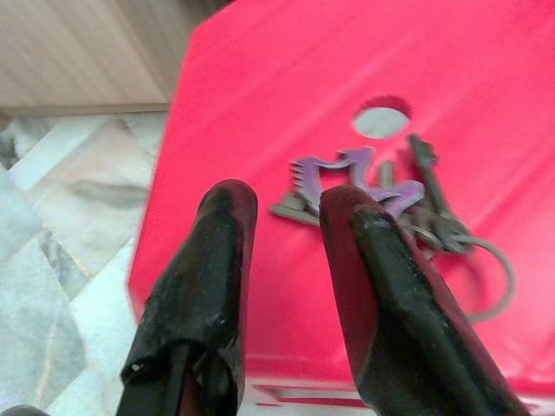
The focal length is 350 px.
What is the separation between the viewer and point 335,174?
17.6 centimetres

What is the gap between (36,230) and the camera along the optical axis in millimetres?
775

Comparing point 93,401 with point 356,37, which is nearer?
point 356,37

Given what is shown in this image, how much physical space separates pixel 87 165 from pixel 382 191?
2.762 feet

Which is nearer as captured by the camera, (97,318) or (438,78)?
(438,78)

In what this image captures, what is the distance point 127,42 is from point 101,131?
1.080ft

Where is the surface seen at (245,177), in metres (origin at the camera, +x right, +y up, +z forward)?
(-0.016, 0.013, 0.185)

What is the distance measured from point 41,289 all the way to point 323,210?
0.786 meters

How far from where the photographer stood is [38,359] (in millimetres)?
630

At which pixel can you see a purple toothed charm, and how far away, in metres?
[348, 169], 0.175 metres

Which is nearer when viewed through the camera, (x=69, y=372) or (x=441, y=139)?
(x=441, y=139)

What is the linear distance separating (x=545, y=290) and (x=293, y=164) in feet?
0.383

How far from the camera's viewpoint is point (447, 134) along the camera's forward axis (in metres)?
0.173

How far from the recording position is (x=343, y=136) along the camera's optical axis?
186mm

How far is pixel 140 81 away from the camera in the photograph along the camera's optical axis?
69.8 cm

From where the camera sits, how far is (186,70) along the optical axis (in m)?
0.238

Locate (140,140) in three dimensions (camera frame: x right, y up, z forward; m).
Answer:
(-0.321, 0.145, 0.835)

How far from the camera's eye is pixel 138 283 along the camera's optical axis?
169mm
